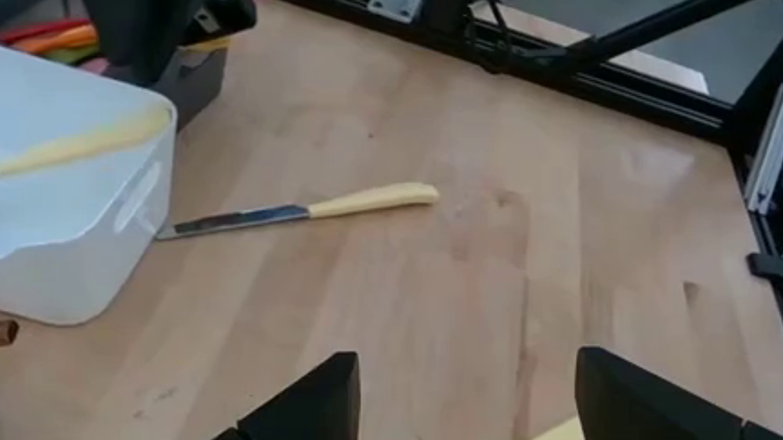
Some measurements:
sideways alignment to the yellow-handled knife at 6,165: Left by 25.3 cm.
